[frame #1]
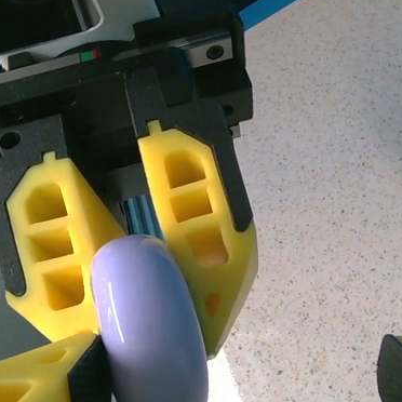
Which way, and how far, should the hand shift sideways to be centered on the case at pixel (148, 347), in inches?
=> left: 0.8
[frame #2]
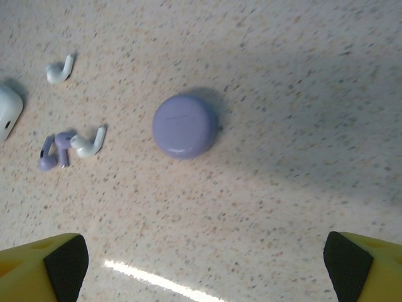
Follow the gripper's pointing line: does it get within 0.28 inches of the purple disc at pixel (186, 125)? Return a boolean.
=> false
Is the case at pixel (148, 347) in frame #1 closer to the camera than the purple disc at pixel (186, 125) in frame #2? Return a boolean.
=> true
